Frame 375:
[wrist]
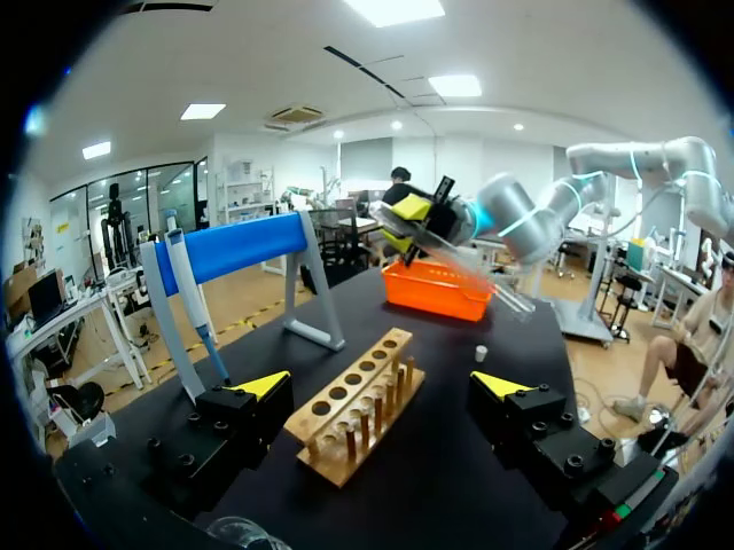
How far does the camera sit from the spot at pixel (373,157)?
555.1 centimetres
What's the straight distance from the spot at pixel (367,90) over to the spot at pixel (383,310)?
341.2 centimetres
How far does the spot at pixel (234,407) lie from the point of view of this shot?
6.2 centimetres
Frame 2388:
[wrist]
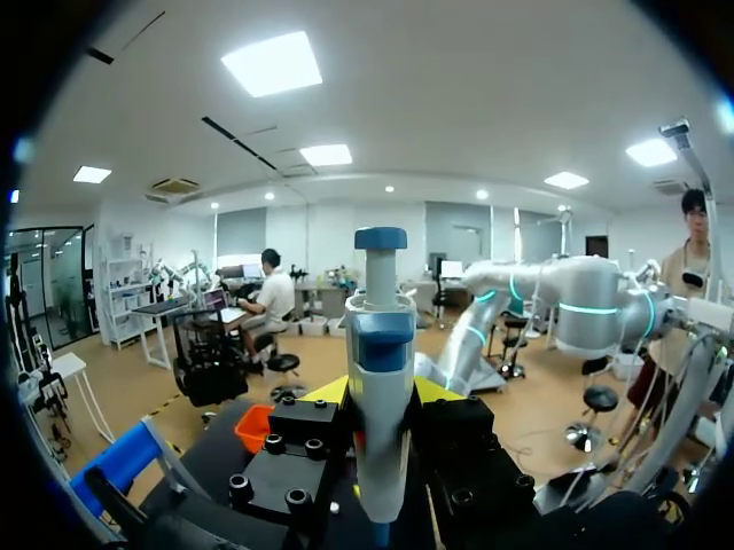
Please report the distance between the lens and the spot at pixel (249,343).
232.9 centimetres
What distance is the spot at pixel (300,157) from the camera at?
283.9 centimetres
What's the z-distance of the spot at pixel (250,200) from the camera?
442.9 centimetres
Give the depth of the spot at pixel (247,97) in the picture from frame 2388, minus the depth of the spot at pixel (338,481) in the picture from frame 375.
109.4 centimetres
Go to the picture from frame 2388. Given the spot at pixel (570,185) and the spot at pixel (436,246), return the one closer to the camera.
the spot at pixel (570,185)
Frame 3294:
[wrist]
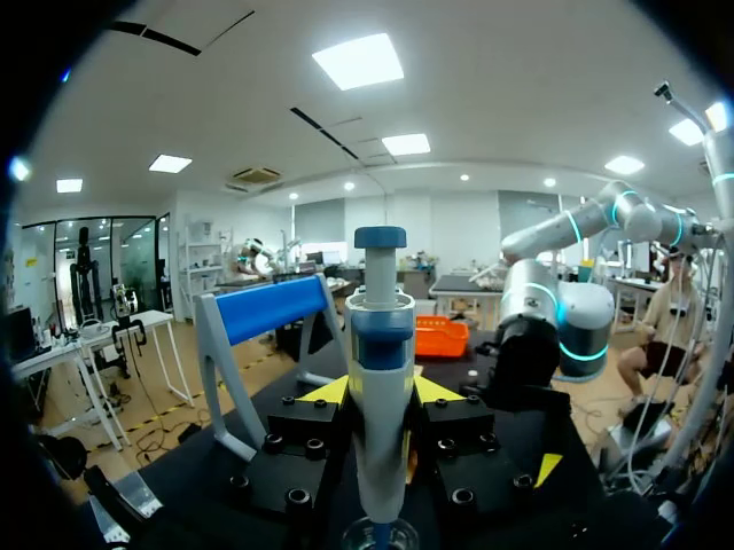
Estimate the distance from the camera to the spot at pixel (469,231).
507.9 centimetres
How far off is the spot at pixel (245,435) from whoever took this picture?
34.2 centimetres
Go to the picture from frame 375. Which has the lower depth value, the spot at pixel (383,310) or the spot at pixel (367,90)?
the spot at pixel (383,310)
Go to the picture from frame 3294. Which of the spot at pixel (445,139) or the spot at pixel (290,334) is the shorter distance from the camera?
the spot at pixel (290,334)
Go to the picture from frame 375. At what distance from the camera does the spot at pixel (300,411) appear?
23.2 centimetres
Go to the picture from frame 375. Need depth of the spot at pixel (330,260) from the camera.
202.6 centimetres
